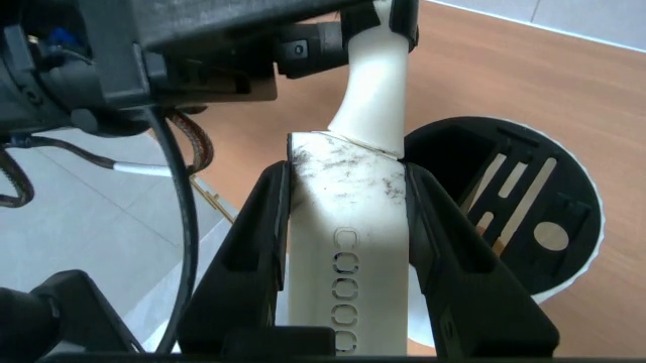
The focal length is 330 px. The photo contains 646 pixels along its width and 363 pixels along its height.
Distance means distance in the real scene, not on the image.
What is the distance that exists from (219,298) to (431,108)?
0.56 meters

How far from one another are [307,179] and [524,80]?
0.60 m

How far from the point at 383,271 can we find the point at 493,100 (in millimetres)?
543

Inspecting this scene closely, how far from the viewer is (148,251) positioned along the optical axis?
1.25 meters

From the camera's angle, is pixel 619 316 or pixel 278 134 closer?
pixel 619 316

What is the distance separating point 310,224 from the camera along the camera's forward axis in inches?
5.03

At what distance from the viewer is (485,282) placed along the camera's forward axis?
7.9 cm

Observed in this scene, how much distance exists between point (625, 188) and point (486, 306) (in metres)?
0.51

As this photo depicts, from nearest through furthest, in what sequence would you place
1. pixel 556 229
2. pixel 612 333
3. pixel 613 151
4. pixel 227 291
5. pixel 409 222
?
pixel 227 291
pixel 409 222
pixel 556 229
pixel 612 333
pixel 613 151

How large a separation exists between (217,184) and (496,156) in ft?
1.40

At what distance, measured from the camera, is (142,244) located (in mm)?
1219

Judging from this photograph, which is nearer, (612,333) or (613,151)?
(612,333)

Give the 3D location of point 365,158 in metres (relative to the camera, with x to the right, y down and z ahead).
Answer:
(0.018, -0.009, 0.131)

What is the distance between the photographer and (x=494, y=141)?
25.6 centimetres

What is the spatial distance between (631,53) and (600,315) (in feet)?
1.54

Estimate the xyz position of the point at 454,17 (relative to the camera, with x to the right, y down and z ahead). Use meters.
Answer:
(0.295, -0.364, 0.722)

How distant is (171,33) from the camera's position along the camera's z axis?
0.384 ft

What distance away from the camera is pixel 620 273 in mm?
375

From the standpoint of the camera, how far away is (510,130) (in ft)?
0.84

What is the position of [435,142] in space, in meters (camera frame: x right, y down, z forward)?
(0.093, -0.032, 0.269)

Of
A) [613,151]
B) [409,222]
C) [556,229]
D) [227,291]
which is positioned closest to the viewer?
[227,291]

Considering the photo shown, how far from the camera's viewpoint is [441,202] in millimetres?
110

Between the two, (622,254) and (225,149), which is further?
(225,149)
